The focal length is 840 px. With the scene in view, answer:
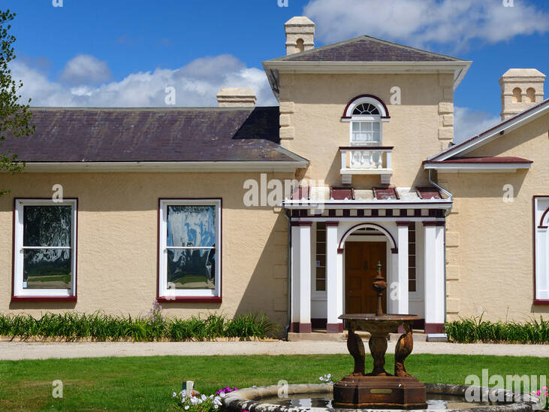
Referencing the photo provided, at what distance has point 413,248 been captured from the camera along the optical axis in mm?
21377

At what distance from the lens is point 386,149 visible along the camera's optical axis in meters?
20.8

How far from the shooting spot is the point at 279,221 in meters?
20.7

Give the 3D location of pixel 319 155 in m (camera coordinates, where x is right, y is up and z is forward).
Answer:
(1.15, 1.29, 21.52)

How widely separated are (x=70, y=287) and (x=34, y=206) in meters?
2.22

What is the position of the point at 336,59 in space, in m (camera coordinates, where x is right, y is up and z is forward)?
(1.55, 3.70, 21.33)

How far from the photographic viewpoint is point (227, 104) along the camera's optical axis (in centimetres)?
2437

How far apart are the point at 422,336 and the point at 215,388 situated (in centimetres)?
916

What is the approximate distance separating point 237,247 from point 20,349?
581 centimetres

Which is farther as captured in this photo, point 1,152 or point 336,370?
point 1,152

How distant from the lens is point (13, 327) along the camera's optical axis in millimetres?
19795

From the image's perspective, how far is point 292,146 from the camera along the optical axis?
2150cm

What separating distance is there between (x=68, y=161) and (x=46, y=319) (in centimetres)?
386

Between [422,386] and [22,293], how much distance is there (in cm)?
1347

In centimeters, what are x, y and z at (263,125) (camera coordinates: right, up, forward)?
(-27, 210, 2224)

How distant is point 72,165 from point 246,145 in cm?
431

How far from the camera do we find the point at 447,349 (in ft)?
57.3

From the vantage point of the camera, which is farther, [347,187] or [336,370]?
[347,187]

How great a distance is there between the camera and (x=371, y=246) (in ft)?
70.5

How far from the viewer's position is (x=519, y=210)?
20377 millimetres
